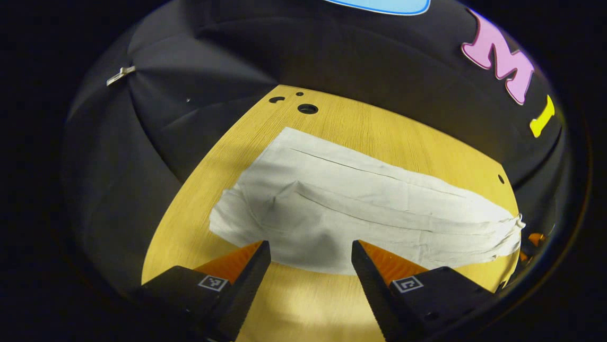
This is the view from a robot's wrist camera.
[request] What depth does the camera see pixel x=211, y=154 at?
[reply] 11.3 inches.
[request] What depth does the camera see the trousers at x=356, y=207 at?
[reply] 9.5 inches.
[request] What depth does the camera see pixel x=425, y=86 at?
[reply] 12.4 inches.
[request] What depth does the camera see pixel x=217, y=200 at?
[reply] 9.2 inches.
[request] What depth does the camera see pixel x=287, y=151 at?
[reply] 12.2 inches.
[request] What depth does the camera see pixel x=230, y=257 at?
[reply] 4.0 inches.
